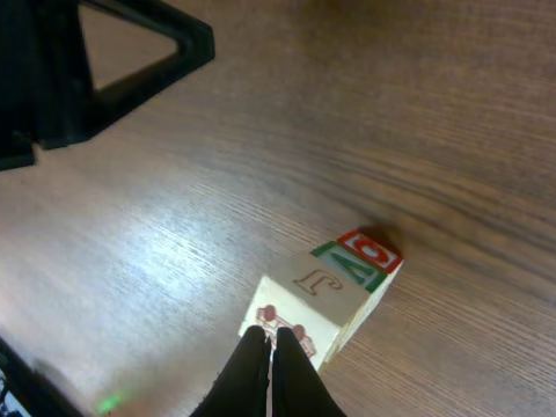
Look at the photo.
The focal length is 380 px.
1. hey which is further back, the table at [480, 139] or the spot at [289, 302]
The table at [480, 139].
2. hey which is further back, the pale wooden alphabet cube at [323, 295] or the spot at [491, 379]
The spot at [491, 379].
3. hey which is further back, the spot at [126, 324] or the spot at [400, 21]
The spot at [126, 324].
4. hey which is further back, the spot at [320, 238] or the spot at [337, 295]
The spot at [320, 238].
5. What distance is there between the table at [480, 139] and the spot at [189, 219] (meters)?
About 0.183 metres.
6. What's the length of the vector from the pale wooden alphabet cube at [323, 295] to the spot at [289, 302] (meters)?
About 0.013 metres.
